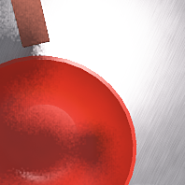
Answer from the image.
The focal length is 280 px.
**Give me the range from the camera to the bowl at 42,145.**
262 millimeters.

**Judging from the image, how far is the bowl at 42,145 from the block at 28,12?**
My estimate is 122 millimeters.

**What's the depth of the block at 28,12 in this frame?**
Maybe 230 millimeters.

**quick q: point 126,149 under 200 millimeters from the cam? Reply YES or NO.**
NO

